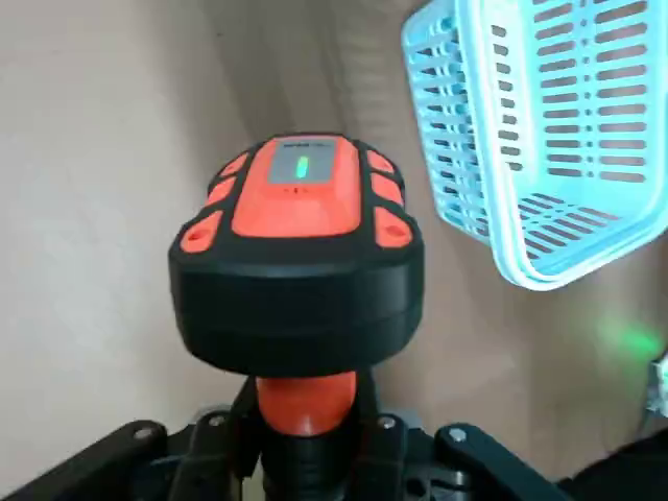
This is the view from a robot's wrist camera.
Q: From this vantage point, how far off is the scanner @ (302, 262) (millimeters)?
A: 86mm
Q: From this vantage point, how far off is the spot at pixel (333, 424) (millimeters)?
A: 118mm
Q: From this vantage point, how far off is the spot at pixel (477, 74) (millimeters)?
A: 321mm
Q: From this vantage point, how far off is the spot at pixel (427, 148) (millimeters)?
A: 501mm
